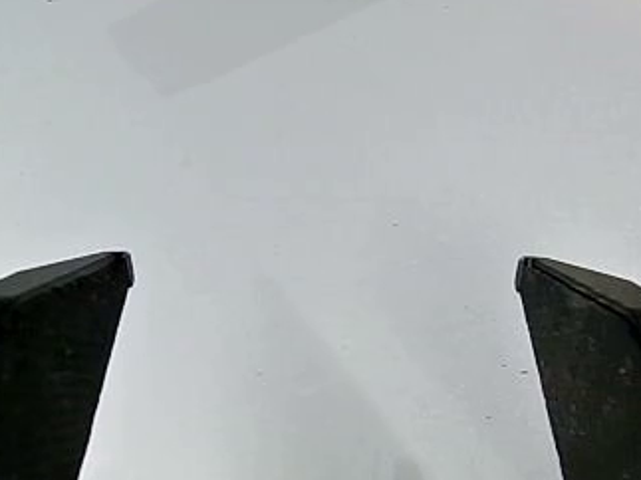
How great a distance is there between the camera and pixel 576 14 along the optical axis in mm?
187

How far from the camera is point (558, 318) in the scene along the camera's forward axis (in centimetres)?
8.4

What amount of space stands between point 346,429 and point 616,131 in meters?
0.110

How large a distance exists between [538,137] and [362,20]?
7.0 cm

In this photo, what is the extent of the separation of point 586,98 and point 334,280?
0.301 ft

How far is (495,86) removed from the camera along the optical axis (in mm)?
176

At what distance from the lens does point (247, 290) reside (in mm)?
153

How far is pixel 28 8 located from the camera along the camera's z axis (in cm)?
20.9

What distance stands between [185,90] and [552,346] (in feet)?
0.459

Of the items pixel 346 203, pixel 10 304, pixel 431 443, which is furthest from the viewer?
pixel 346 203

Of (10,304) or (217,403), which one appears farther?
(217,403)

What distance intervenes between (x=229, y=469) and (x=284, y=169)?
0.079 metres

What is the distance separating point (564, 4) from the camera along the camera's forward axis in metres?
0.189

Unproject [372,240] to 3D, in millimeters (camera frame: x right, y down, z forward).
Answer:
(13, 0, 156)

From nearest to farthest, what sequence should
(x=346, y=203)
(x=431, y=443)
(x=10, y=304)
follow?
(x=10, y=304), (x=431, y=443), (x=346, y=203)

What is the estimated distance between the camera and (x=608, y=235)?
150 mm

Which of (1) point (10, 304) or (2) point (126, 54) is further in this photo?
(2) point (126, 54)

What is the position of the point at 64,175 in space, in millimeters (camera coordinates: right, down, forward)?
(-74, -19, 175)

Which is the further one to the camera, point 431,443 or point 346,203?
point 346,203

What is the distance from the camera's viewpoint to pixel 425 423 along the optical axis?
0.438 feet

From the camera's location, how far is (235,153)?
17.3 centimetres

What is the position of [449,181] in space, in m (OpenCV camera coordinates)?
(0.035, -0.016, 0.162)

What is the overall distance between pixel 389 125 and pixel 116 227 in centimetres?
8.2
